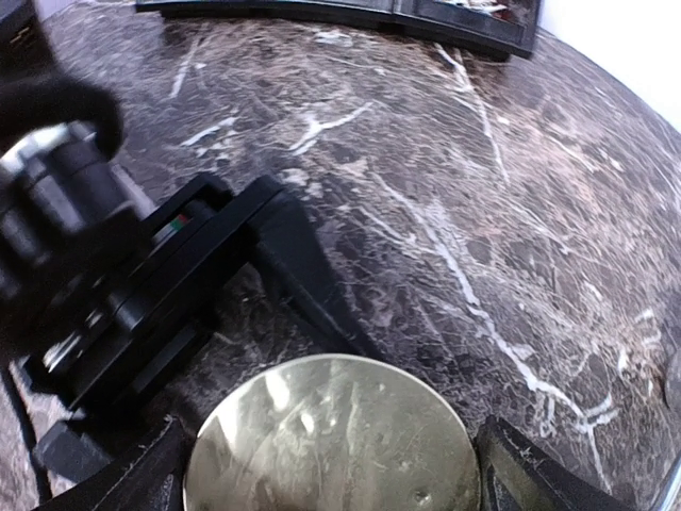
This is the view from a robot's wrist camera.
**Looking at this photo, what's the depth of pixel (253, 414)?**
9.2 cm

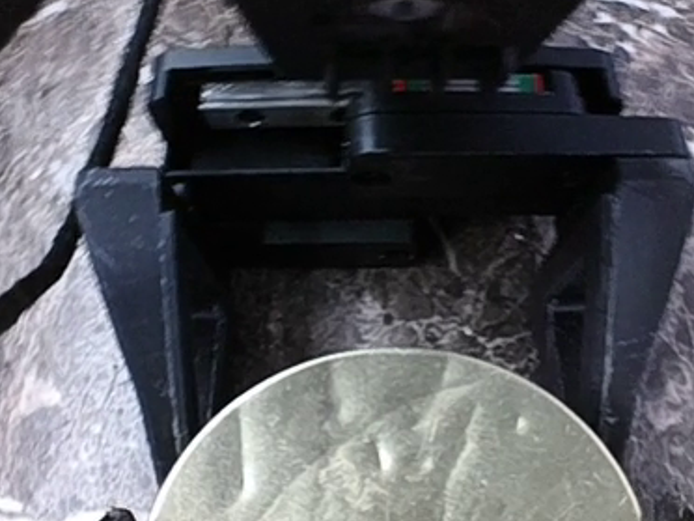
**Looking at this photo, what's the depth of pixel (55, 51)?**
21.8 cm

